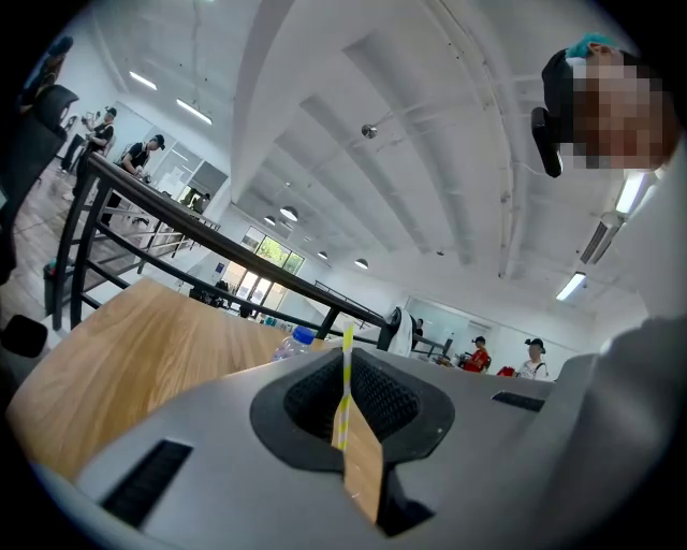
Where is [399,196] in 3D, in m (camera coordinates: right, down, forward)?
(1.382, -1.934, 3.781)

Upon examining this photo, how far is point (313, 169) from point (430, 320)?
6104mm

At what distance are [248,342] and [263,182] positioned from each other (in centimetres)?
658.8

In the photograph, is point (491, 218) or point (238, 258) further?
point (491, 218)

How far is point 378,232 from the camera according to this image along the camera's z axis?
5820mm

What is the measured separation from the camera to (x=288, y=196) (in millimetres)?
5679

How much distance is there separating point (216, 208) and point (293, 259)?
11.736ft

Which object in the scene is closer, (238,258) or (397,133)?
(238,258)

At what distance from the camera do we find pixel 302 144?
335.2cm

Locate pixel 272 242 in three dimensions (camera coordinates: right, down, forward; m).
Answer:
(-3.127, -1.284, 6.535)

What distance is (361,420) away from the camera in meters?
0.38

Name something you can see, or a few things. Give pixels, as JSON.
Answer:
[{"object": "straw", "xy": [347, 393]}]

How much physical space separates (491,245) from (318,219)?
608.8cm

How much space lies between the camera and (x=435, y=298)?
4909 mm

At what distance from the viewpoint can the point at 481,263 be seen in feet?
13.53

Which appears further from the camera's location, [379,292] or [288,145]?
[379,292]

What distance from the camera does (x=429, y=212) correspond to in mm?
3686

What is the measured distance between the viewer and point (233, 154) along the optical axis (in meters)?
2.10
